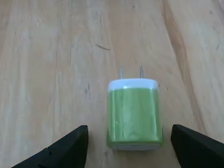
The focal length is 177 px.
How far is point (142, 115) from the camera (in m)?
0.09
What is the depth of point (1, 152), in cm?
11.1
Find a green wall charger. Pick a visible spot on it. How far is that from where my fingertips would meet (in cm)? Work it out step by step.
Where the fingertips would meet: pixel (129, 131), depth ≈ 11.0 cm
Green wall charger: pixel (134, 113), depth ≈ 8.5 cm
Ahead = object depth - fingertip depth = 8.5 - 11.0 = -2.5 cm
Right of the fingertips ≈ 0.0 cm
Down from the fingertips ≈ -1.2 cm
Total distance = √(ahead² + right² + down²) = √((-2.5)² + 0.0² + (-1.2)²) = 2.8 cm
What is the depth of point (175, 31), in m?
0.15
